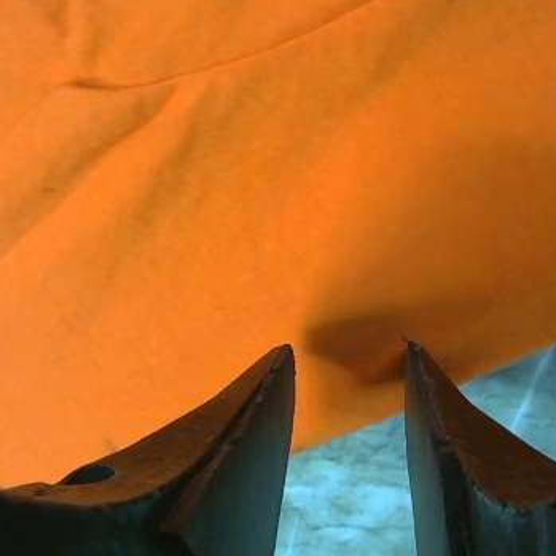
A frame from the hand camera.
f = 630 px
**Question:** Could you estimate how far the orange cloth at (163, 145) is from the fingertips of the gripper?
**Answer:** 6.5 cm.

